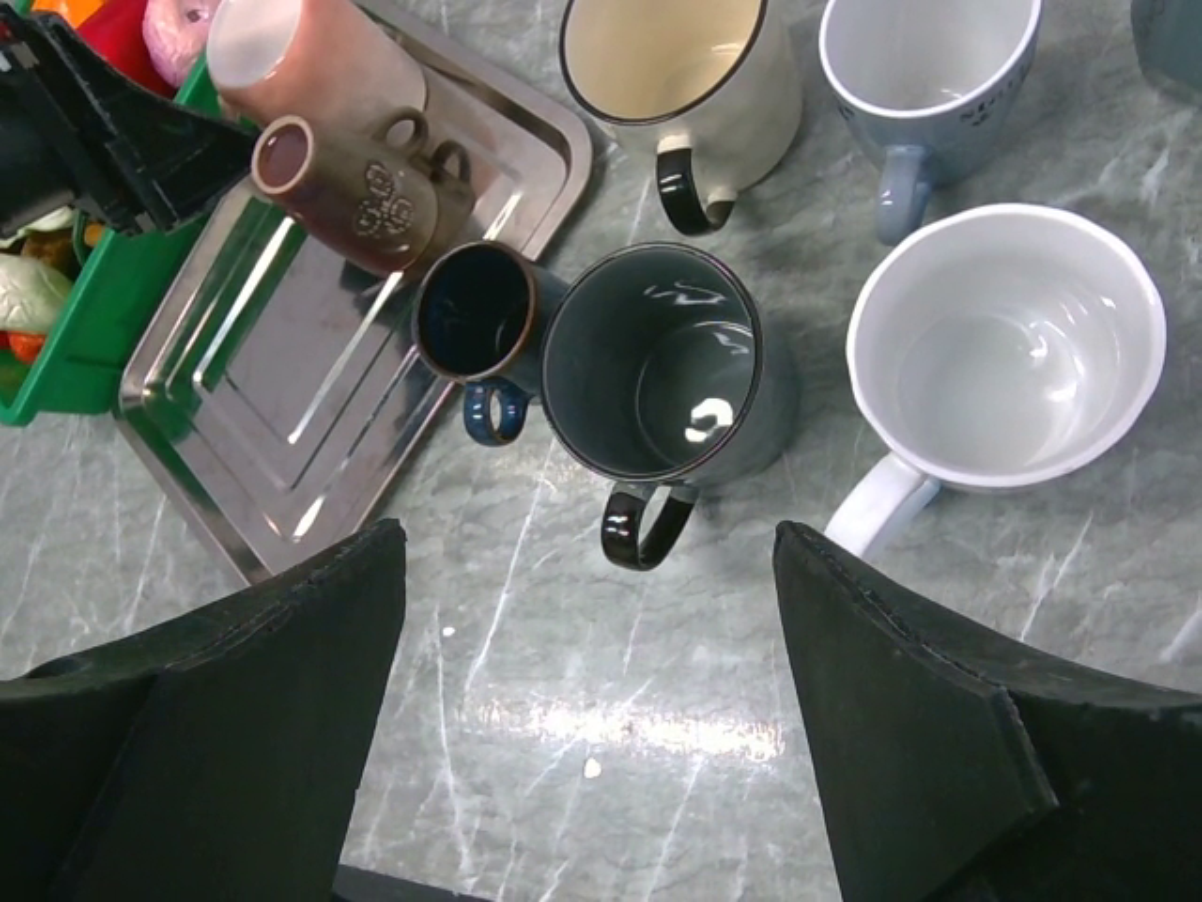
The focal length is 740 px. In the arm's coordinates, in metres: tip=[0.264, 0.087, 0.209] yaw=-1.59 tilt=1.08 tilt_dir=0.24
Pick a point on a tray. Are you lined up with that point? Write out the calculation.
Tray: at (282, 399)
Spot straight below the gripper: (806, 546)
Gap right in the picture ≈ -0.329 m
Gap up in the picture ≈ 0.095 m
Picture right, in the arm's axes = (cos(yaw), sin(yaw)) = (cos(-1.59), sin(-1.59)) = (-0.019, -1.000)
Picture up, in the arm's axes = (-sin(yaw), cos(yaw)) = (1.000, -0.019)
Move = gap right * picture right + gap up * picture up = -0.329 * (-0.019, -1.000) + 0.095 * (1.000, -0.019) = (0.101, 0.327) m
Goal = tip + move = (0.264, 0.087) + (0.101, 0.327) = (0.365, 0.414) m
Distance to move = sqrt(0.101^2 + 0.327^2) = 0.342 m
Lined up (within 0.02 m)? 0.342 >= 0.02, so no
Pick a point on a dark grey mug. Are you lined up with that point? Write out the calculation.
Dark grey mug: at (669, 386)
Spot straight below the gripper: (806, 546)
Gap right in the picture ≈ -0.059 m
Gap up in the picture ≈ 0.076 m
Picture right, in the arm's axes = (cos(yaw), sin(yaw)) = (cos(-1.59), sin(-1.59)) = (-0.019, -1.000)
Picture up, in the arm's axes = (-sin(yaw), cos(yaw)) = (1.000, -0.019)
Move = gap right * picture right + gap up * picture up = -0.059 * (-0.019, -1.000) + 0.076 * (1.000, -0.019) = (0.077, 0.058) m
Goal = tip + move = (0.264, 0.087) + (0.077, 0.058) = (0.341, 0.145) m
Distance to move = sqrt(0.077^2 + 0.058^2) = 0.096 m
Lined up (within 0.02 m)? 0.096 >= 0.02, so no
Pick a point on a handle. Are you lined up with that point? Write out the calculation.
Handle: at (887, 498)
Spot straight below the gripper: (806, 546)
Gap right in the picture ≈ 0.044 m
Gap up in the picture ≈ 0.015 m
Picture right, in the arm's axes = (cos(yaw), sin(yaw)) = (cos(-1.59), sin(-1.59)) = (-0.019, -1.000)
Picture up, in the arm's axes = (-sin(yaw), cos(yaw)) = (1.000, -0.019)
Move = gap right * picture right + gap up * picture up = 0.044 * (-0.019, -1.000) + 0.015 * (1.000, -0.019) = (0.014, -0.044) m
Goal = tip + move = (0.264, 0.087) + (0.014, -0.044) = (0.278, 0.043) m
Distance to move = sqrt(0.014^2 + (-0.044)^2) = 0.046 m
Lined up (within 0.02 m)? 0.046 >= 0.02, so no
